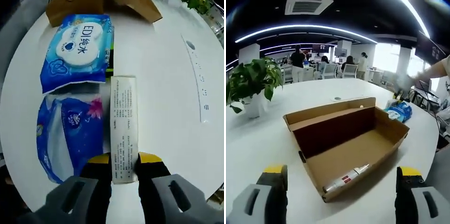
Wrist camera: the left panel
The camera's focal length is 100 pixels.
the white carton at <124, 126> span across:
0.03 m
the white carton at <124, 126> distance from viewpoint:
0.10 m
